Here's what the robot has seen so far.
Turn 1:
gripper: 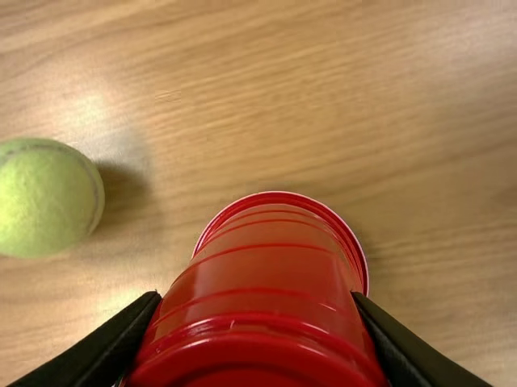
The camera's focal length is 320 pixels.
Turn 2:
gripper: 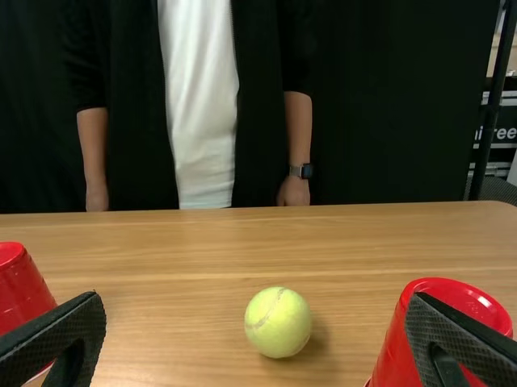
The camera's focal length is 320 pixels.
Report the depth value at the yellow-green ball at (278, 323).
27.9 centimeters
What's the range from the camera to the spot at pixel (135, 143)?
65.9 centimeters
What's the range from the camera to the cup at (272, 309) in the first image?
7.0 centimeters
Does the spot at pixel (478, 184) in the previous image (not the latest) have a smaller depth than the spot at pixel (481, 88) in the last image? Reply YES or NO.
YES
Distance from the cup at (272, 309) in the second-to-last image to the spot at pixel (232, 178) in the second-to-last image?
13.2 centimeters
